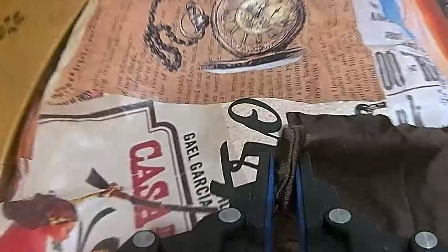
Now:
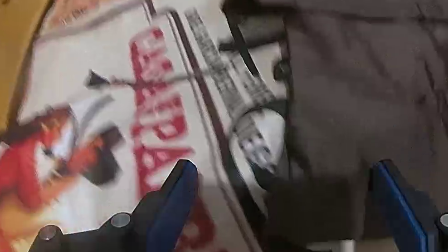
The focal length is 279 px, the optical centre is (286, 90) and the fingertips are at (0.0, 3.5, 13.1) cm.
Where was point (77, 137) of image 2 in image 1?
[82, 239]
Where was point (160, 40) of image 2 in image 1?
[159, 158]
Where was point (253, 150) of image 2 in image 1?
out of view
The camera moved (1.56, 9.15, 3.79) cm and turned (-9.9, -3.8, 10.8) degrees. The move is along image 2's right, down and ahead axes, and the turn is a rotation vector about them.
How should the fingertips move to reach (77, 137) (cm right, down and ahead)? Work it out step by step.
Match in image 1: (82, 239)
Lens distortion: too large to triangulate
Depth ≈ 15.7 cm
Right of the camera ≈ -15.0 cm
Down from the camera ≈ 3.3 cm
From the fingertips = (right, down, depth) - fingertips = (-15.0, 3.3, 15.7) - (0.0, 3.5, 13.1) = (-15.0, -0.2, 2.6) cm
Between the fingers? no
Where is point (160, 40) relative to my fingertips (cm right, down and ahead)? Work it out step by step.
Match in image 1: (159, 158)
Lens distortion: too large to triangulate
Depth ≈ 24.1 cm
Right of the camera ≈ -11.8 cm
Down from the camera ≈ -4.7 cm
From the fingertips = (right, down, depth) - fingertips = (-11.8, -4.7, 24.1) - (0.0, 3.5, 13.1) = (-11.8, -8.2, 11.0) cm
Between the fingers? no
